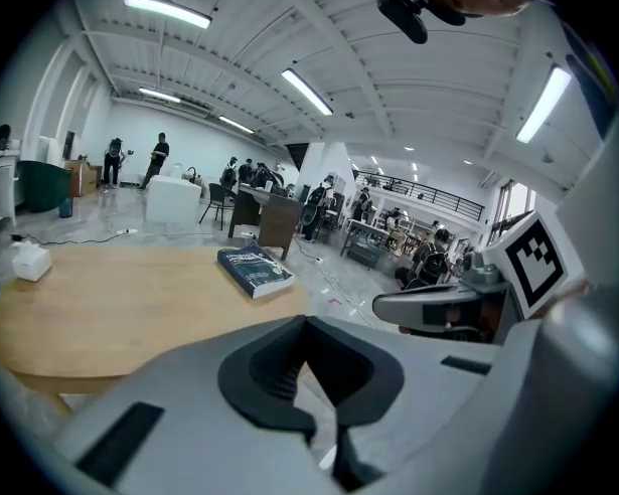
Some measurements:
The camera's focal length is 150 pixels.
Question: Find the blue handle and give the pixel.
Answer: blue handle not visible

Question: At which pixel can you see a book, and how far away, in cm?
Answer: (255, 272), 48 centimeters

